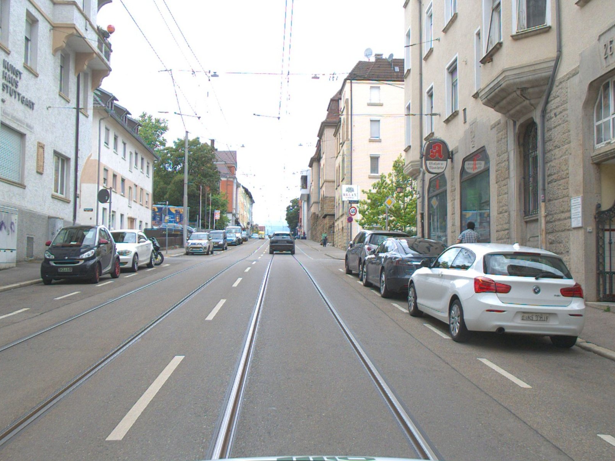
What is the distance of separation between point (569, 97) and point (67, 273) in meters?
13.0

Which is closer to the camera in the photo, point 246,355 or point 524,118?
point 246,355

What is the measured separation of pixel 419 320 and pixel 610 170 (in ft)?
17.2

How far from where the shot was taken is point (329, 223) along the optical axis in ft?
254

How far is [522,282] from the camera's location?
8.59 m

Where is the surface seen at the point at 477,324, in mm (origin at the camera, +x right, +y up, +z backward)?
(2381, -1251, -8731)

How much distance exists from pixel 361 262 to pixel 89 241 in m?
8.57

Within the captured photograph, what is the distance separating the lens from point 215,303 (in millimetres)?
12767

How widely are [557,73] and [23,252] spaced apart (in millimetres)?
17311

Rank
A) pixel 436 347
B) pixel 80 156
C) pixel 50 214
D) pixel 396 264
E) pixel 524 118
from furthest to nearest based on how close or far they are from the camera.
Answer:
pixel 80 156 > pixel 50 214 > pixel 524 118 > pixel 396 264 > pixel 436 347

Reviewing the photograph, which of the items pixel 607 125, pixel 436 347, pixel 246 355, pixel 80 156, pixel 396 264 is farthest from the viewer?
pixel 80 156

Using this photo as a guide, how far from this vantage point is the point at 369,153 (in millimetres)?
57478

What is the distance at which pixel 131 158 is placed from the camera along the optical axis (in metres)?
53.8

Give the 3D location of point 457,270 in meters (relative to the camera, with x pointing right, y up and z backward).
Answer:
(2.34, -0.59, -9.70)

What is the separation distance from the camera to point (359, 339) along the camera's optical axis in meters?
8.87

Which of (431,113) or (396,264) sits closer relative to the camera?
(396,264)

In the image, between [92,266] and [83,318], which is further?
[92,266]

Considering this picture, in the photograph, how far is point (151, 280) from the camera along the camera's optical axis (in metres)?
18.1

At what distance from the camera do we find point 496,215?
17845 mm

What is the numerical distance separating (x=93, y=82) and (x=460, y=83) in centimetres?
1708

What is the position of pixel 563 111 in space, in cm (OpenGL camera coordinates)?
(559, 247, -1367)

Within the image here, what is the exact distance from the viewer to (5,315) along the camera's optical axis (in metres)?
10.6

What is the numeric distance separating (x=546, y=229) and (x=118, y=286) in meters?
10.5
